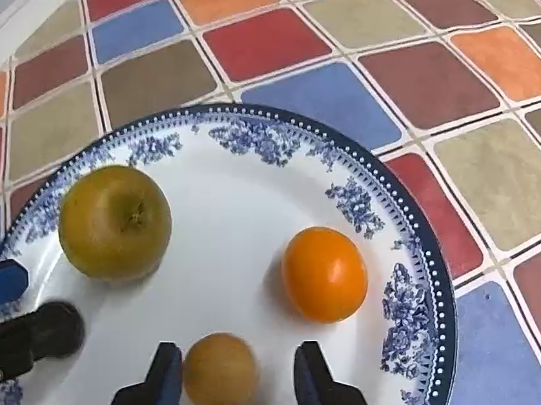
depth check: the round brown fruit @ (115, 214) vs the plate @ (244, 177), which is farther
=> plate
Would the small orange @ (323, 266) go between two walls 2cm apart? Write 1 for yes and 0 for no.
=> 0
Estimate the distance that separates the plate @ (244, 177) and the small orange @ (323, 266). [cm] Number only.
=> 6.8
